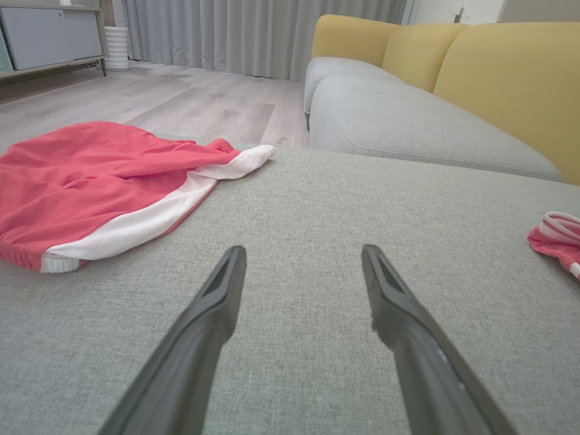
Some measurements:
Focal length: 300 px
I'd like to know which is nearer the camera: the spot at pixel (69, 299) or the spot at pixel (530, 209). spot at pixel (69, 299)
I wonder if the spot at pixel (234, 31) is further away from the camera than the spot at pixel (101, 29). yes
the depth at the spot at pixel (141, 118)? (Unit: centimeters) Number only. 170
Camera distance of the spot at pixel (300, 56)? (Unit: centimeters) Number only. 334
camera to the spot at pixel (130, 231) distance pls
(Unit: centimeters) Number only. 22
How far do you reckon the spot at pixel (141, 118) is from the spot at pixel (530, 209)? (Unit: centimeters) Number only. 185
how far between the spot at pixel (234, 31) and the spot at pixel (69, 299)
(Unit: centimeters) Number only. 370
